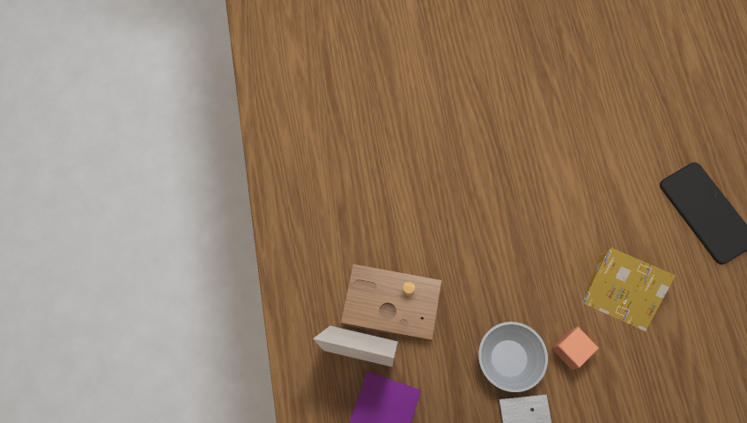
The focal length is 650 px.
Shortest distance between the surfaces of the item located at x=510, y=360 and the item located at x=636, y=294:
10 cm
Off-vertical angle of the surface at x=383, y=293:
90 deg
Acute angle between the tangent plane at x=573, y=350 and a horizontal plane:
0 deg
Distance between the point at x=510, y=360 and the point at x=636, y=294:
21 cm
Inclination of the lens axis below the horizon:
72 deg
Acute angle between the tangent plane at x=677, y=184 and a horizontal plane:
0 deg
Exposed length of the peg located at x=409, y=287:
2 cm
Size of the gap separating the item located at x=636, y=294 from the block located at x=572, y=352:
5 cm
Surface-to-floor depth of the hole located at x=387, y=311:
1 cm
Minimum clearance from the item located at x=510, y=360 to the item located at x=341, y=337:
12 cm
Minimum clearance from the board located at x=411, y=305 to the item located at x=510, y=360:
7 cm
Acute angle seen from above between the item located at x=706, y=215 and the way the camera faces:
26 deg
